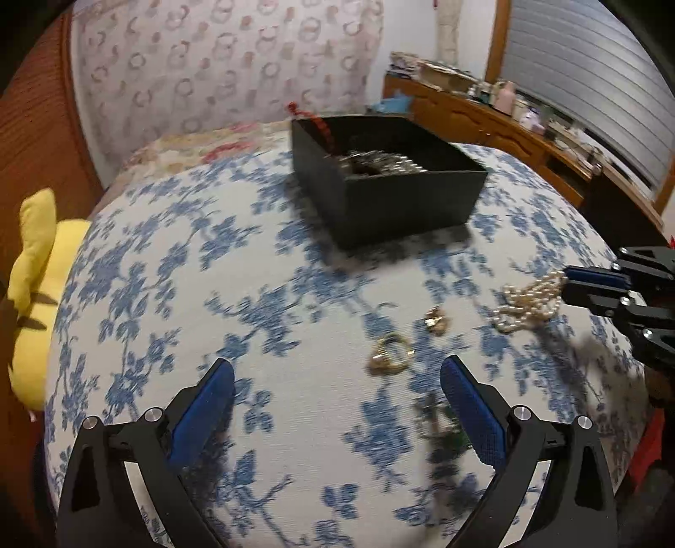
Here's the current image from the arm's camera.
* **small gold earring in frame:** YES
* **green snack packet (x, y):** not visible
